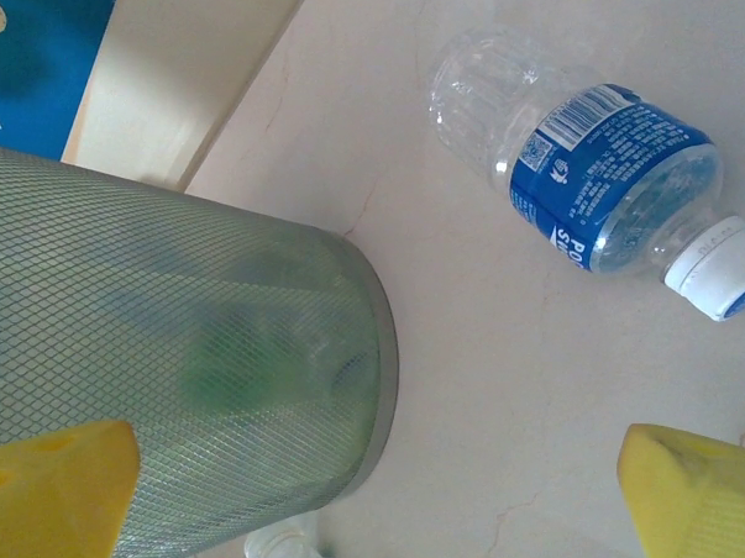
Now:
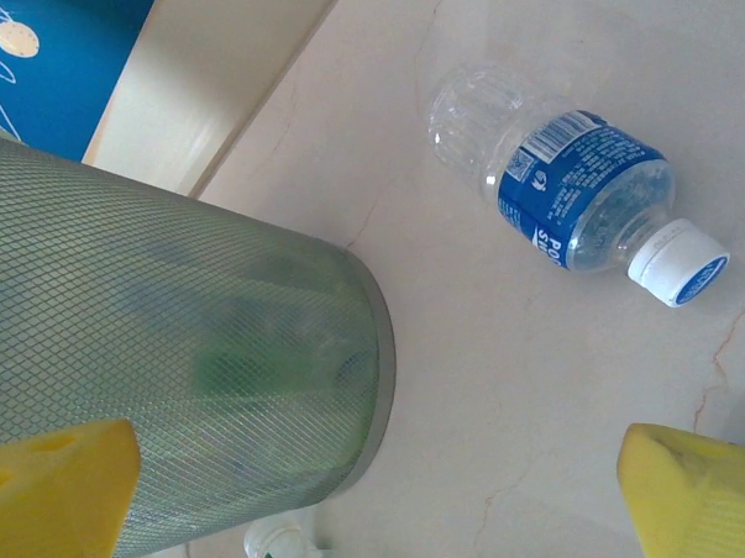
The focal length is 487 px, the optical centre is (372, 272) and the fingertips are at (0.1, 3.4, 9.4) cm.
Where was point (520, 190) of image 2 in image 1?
[536, 182]
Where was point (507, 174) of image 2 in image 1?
[520, 163]
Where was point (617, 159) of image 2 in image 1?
[655, 146]
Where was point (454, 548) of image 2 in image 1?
out of view
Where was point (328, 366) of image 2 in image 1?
[324, 370]
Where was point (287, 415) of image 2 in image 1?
[283, 426]
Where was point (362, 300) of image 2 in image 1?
[361, 296]
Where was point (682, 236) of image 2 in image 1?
[734, 239]
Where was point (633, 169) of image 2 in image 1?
[674, 157]
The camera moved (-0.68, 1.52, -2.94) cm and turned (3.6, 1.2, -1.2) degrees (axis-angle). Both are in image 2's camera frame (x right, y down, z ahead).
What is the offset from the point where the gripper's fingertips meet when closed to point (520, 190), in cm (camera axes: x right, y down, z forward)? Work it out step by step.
Same point in image 1: (536, 182)
Lens distortion: small
Without the rotation = (536, 182) rotated by (-3.6, -1.2, 1.2) degrees = (525, 217)
Parallax in y = 217 - 190 = 27 px
Pixels from centre = 217 - 272 = -55 px
Depth = (focal length * move down - pixels from centre * move ahead) / parallax = (487 * 1.52 - (-55) * (-2.94)) / 27 = (740.24 - 161.7) / 27 = 578.54 / 27 = 21.4 cm
Right of the camera = (x - centre x) * depth / focal length = (520 - 372) * 21.4 / 487 = 6.5 cm
Down from the camera = (y - centre y) * depth / focal length = (190 - 272) * 21.4 / 487 = -3.6 cm
Offset = (right, down, depth) - fingertips = (6.5, -3.6, 21.4) - (0.1, 3.4, 9.4) = (6.4, -7.0, 12.0) cm
Between the fingers? no
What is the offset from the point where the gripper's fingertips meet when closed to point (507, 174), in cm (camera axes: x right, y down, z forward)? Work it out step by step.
Same point in image 1: (520, 163)
Lens distortion: small
Without the rotation = (520, 163) rotated by (-3.6, -1.2, 1.2) degrees = (509, 198)
Parallax in y = 198 - 174 = 24 px
Pixels from centre = 198 - 272 = -74 px
Depth = (focal length * move down - pixels from centre * move ahead) / parallax = (487 * 1.52 - (-74) * (-2.94)) / 24 = (740.24 - 217.56) / 24 = 522.68 / 24 = 21.8 cm
Right of the camera = (x - centre x) * depth / focal length = (507 - 372) * 21.8 / 487 = 6.0 cm
Down from the camera = (y - centre y) * depth / focal length = (174 - 272) * 21.8 / 487 = -4.4 cm
Offset = (right, down, depth) - fingertips = (6.0, -4.4, 21.8) - (0.1, 3.4, 9.4) = (5.9, -7.8, 12.4) cm
Between the fingers? no
